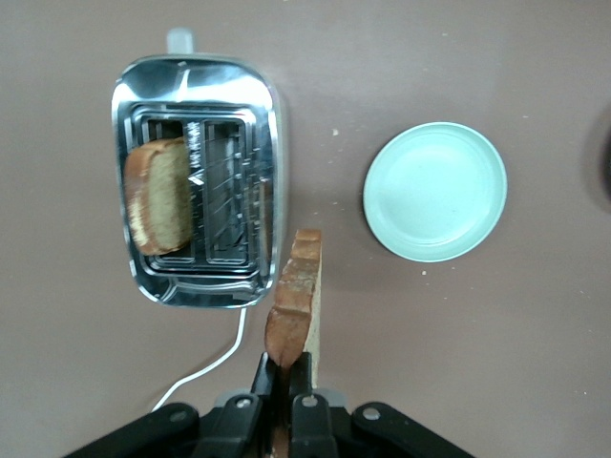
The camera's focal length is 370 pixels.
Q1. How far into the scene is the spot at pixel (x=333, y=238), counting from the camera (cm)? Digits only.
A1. 55.8

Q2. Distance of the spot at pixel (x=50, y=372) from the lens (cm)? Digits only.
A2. 62.5

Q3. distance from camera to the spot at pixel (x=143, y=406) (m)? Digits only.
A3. 0.645

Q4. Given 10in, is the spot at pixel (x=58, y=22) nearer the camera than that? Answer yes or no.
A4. No

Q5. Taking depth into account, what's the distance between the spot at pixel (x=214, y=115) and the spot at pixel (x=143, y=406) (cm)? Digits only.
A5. 55.6

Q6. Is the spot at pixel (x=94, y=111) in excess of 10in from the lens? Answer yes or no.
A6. Yes

